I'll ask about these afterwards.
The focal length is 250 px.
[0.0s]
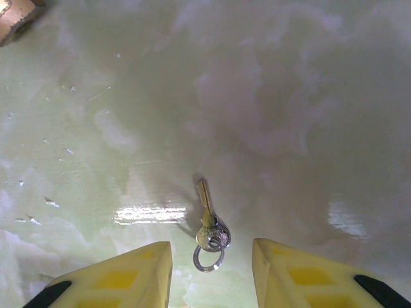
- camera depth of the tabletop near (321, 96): 9.6 cm
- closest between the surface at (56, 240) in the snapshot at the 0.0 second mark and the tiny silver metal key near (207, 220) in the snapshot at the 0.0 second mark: The tiny silver metal key near (207, 220) in the snapshot at the 0.0 second mark
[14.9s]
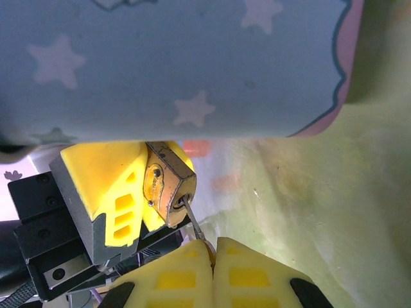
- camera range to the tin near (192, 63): 4.4 cm
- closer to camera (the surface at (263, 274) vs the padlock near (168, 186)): The surface at (263, 274)
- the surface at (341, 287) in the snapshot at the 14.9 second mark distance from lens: 6.8 cm
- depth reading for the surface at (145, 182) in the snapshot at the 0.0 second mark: 12.0 cm
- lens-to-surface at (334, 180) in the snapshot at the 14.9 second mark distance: 6.6 cm
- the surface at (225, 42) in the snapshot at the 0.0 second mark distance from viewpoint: 10.0 cm
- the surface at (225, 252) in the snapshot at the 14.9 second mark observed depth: 7.9 cm
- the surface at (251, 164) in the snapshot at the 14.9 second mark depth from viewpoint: 11.7 cm
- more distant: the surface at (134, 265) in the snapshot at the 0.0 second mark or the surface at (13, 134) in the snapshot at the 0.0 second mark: The surface at (13, 134) in the snapshot at the 0.0 second mark
